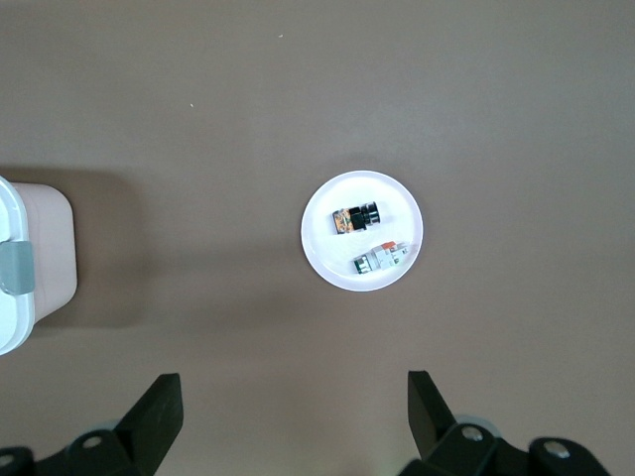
> The surface at column 266, row 255 is how far from the camera? Report lengths in cm.
60.9 centimetres
> Tell me how far into the scene the surface at column 471, row 183 sits, measured from the camera. Report lengths in cm.
58.8 centimetres
> I'm wondering how far the surface at column 266, row 255 is from the surface at column 563, row 102. Report lengths in cm.
50.5 centimetres
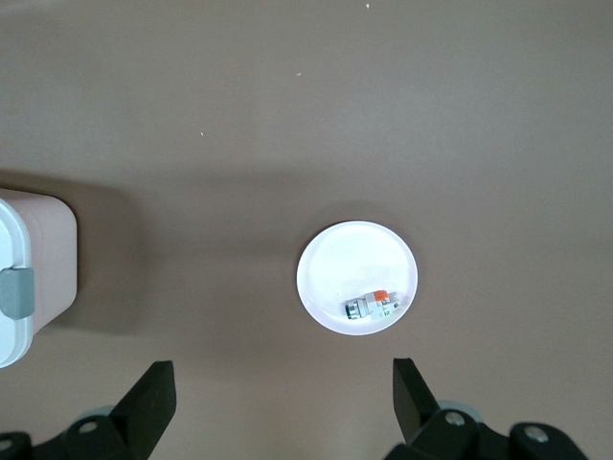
> The surface at column 374, row 56 is how far from the camera? Report lengths in cm.
51.7 centimetres
> Tell me how far into the scene the surface at column 561, row 132 sits, measured from the camera. Report lengths in cm.
52.5 centimetres
> I'm wondering how far the surface at column 561, row 132 is from the surface at column 587, row 234. Report lengths in cm.
15.9 centimetres
